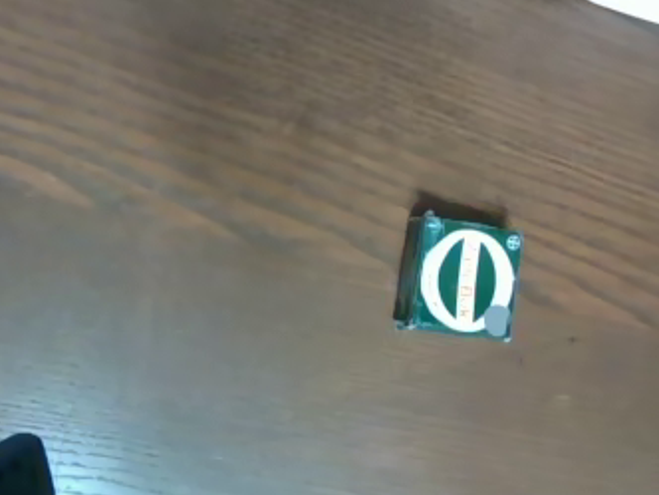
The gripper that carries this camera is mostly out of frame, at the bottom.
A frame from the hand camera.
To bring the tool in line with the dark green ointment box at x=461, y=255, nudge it right.
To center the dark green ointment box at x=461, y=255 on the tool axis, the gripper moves 5.9 cm right and 9.1 cm down.
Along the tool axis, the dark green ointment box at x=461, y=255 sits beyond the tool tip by 25.0 cm.
